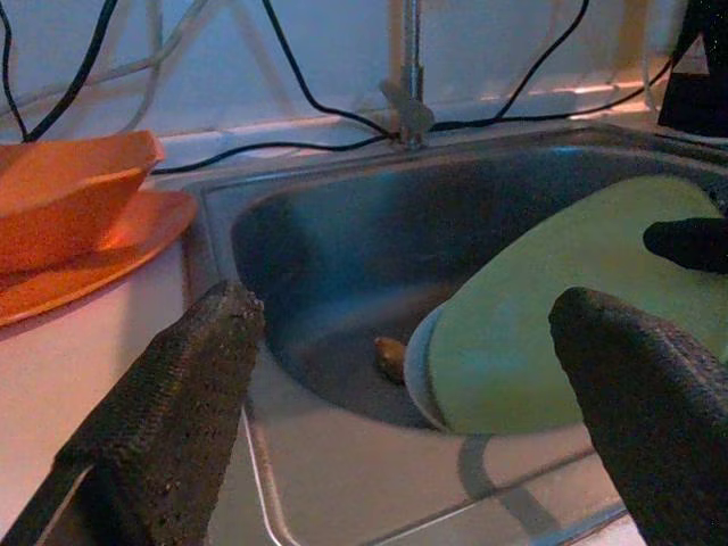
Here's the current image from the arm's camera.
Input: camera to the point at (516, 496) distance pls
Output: ~0.153 meters.
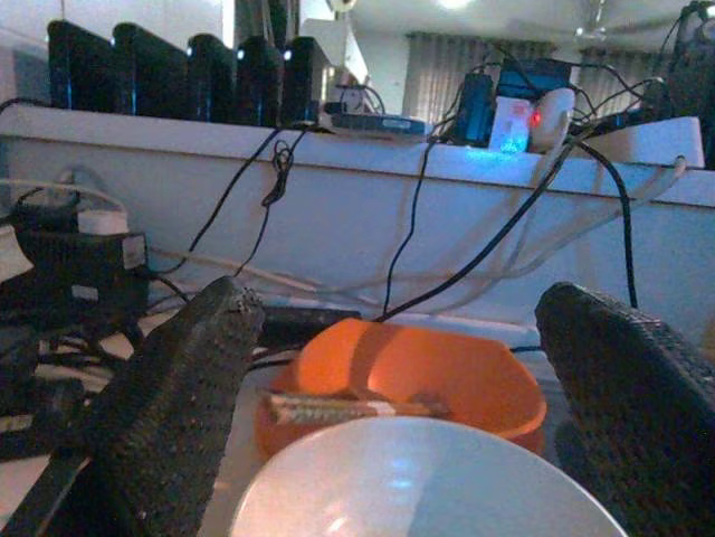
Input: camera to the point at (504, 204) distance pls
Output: ~0.503 meters.
